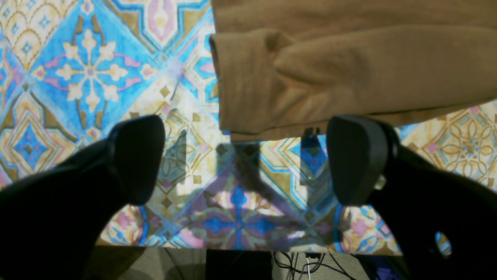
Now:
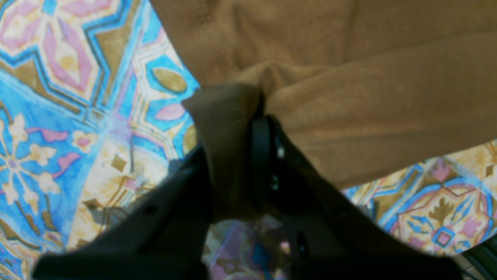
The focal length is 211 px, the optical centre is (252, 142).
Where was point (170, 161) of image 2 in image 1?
[199, 100]
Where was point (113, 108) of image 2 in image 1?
[175, 56]
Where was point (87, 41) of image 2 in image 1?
[177, 13]
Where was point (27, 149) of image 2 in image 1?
[108, 66]
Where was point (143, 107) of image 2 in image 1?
[195, 59]
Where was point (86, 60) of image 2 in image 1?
[172, 23]
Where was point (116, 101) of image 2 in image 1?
[179, 52]
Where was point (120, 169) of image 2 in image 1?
[164, 96]
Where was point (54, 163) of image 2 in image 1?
[122, 80]
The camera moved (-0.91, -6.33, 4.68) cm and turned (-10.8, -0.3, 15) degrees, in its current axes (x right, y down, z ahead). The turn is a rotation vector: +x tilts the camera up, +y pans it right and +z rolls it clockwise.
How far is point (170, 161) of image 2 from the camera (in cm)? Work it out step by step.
Same point in image 1: (199, 100)
Lens distortion: small
With the camera's turn undone = (199, 100) rotated by (10.8, 0.3, -15) degrees = (183, 73)
Parallax in y = 73 - 161 = -88 px
Pixels from centre = 73 - 142 = -69 px
Depth = (focal length * move down - pixels from centre * move ahead) / parallax = (211 * (-6.33) - (-69) * 4.68) / (-88) = (-1335.63 - (-322.92)) / (-88) = -1012.71 / (-88) = 11.5 cm
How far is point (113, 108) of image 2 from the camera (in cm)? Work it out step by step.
Same point in image 1: (175, 56)
Lens distortion: small
With the camera's turn undone = (175, 56) rotated by (10.8, 0.3, -15) degrees = (142, 32)
Parallax in y = 32 - 108 = -76 px
Pixels from centre = 32 - 142 = -110 px
Depth = (focal length * move down - pixels from centre * move ahead) / parallax = (211 * (-6.33) - (-110) * 4.68) / (-76) = (-1335.63 - (-514.8)) / (-76) = -820.83 / (-76) = 10.8 cm
